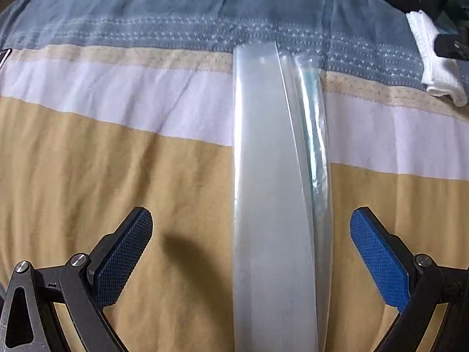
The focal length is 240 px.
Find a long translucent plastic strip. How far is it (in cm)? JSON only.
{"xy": [270, 190], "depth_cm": 12.2}
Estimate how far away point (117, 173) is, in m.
0.13
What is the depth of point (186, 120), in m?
0.15
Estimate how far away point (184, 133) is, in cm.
14.3
